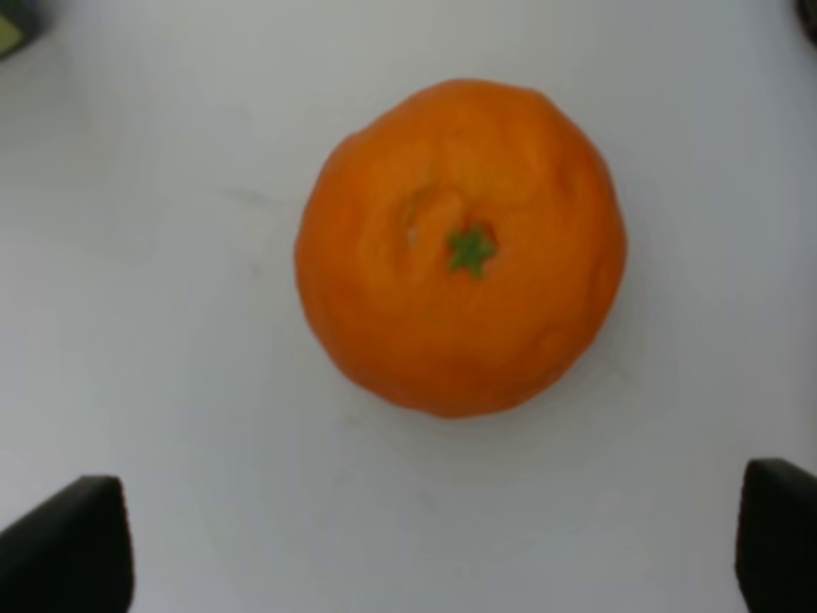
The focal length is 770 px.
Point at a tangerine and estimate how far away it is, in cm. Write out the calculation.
Position in the image: (461, 247)
Endpoints: (321, 344), (602, 161)
Size in the image = sqrt((602 - 321)**2 + (344 - 161)**2) = 335 px
Actual size ~ 7.2 cm
Distance from the camera = focal length * actual size / size in the image = 770 * 7.2 / 335 = 16.5 cm
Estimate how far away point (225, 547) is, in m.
0.21
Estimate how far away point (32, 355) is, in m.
0.20
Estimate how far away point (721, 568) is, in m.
0.23
